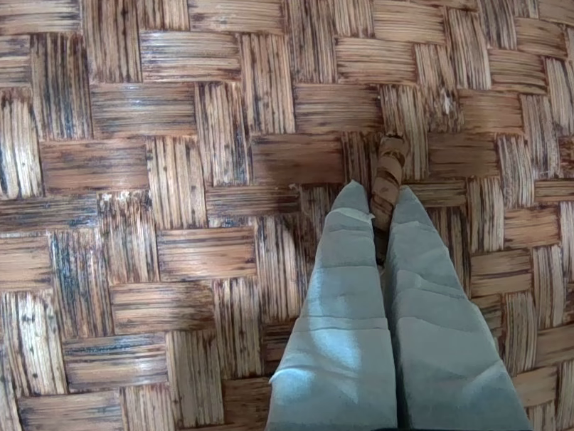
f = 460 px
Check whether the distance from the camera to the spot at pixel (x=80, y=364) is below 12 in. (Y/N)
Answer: Y
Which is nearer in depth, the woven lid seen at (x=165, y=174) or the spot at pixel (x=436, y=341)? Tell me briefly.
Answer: The spot at pixel (x=436, y=341) sits closer.
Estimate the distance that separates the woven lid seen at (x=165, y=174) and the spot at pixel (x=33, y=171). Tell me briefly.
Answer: Roughly 1.3 in in a straight line.
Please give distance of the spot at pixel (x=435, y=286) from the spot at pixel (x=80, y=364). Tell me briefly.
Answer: ~3.9 in
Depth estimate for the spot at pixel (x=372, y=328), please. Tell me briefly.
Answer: Estimated at 3.4 in.
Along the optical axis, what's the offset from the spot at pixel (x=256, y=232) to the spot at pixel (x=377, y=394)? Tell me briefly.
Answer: -2.4 in, approximately.
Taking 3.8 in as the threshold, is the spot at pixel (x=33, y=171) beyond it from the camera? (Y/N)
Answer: Y
